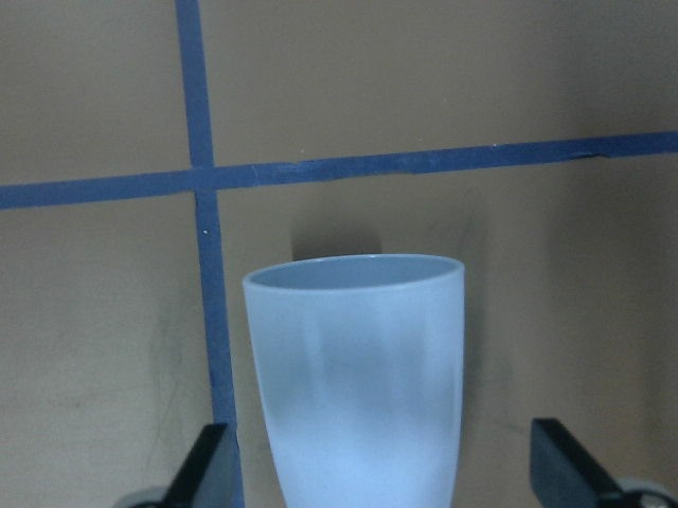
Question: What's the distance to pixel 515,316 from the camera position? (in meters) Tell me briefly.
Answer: Relative to the camera, pixel 515,316 sits at a depth of 0.223 meters.

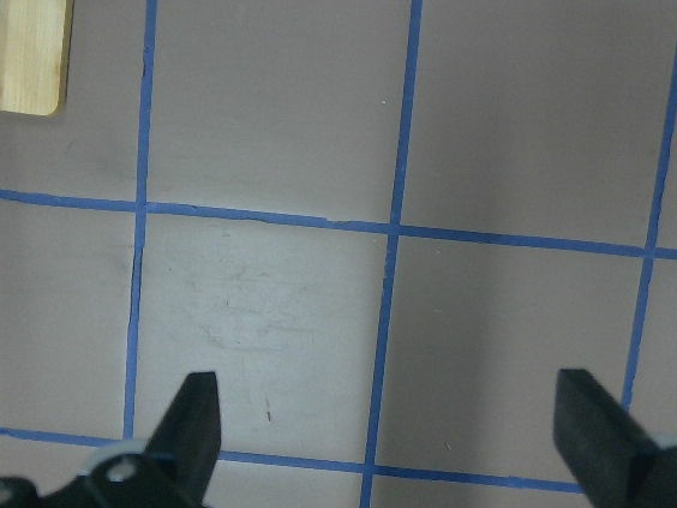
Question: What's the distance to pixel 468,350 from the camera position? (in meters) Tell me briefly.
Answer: Relative to the camera, pixel 468,350 sits at a depth of 0.535 meters.

